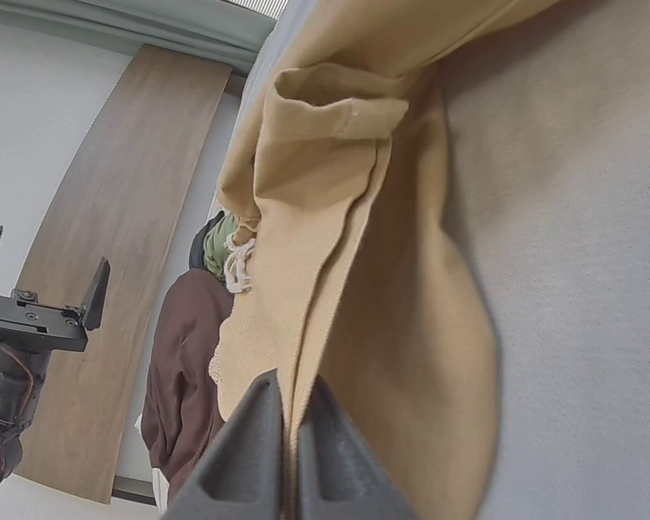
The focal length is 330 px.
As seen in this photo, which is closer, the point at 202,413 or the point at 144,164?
the point at 202,413

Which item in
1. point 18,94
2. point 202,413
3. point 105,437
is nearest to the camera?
point 202,413

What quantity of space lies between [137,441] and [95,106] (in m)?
1.113

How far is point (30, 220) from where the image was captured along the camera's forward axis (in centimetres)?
75.3

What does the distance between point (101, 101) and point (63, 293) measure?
2.386ft

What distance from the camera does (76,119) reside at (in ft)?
2.912

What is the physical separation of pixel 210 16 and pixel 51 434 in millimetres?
1386

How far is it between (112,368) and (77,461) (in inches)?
10.66

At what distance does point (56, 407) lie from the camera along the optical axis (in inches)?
25.72

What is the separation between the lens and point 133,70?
3.182ft

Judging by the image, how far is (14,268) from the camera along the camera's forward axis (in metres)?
0.704

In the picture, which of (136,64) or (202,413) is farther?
(136,64)

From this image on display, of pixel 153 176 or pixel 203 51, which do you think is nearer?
pixel 153 176

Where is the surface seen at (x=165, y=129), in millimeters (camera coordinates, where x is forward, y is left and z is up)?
(969, 540, 431)

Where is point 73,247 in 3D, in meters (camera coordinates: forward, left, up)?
(0.767, 0.700, 0.011)

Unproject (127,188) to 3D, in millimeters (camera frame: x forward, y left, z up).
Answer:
(874, 600, 205)

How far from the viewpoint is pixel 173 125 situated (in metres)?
0.986

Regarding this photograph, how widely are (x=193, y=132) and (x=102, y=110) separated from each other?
1.122ft

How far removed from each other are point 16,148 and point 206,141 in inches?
26.60

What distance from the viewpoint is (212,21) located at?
0.928 m

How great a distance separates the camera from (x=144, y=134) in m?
0.936

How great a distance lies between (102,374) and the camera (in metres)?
0.729

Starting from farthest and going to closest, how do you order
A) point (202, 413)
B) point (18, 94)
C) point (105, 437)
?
point (18, 94) → point (105, 437) → point (202, 413)
